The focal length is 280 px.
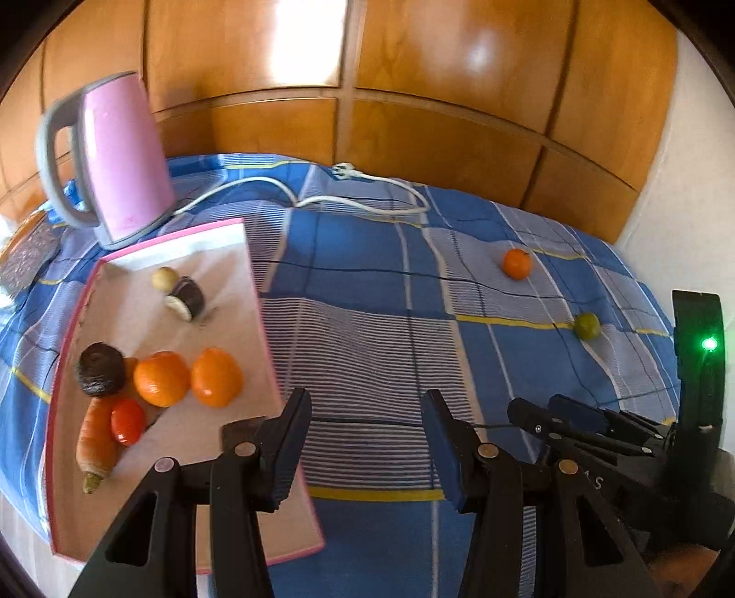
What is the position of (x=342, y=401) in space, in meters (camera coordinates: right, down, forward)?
(-0.015, 0.054, 0.182)

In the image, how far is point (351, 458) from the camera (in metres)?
0.156

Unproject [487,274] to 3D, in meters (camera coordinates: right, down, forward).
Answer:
(0.143, -0.053, 0.306)

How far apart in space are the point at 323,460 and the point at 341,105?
1.607 ft

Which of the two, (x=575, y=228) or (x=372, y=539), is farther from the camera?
(x=575, y=228)

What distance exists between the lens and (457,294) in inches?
10.85

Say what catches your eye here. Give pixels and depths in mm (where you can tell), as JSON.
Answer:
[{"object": "orange mandarin", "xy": [518, 263], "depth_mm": 298}, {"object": "carrot", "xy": [97, 446]}, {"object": "tomato", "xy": [127, 421]}, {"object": "patterned box", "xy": [28, 253]}, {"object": "pink-rimmed tray", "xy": [221, 285], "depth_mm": 237}, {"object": "pink kettle", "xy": [120, 157]}]

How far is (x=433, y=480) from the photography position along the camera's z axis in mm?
151

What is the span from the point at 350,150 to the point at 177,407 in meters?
0.460

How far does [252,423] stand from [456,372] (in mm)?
153

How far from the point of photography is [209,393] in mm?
147

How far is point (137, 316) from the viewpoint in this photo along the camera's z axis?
20.0 centimetres

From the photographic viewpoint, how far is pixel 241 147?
1.316 ft

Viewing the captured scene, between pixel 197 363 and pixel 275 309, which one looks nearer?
pixel 197 363

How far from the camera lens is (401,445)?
0.166 meters

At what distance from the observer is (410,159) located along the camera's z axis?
0.442 m

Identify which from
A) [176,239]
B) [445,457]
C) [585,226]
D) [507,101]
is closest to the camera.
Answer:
[445,457]

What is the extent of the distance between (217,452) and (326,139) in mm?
474
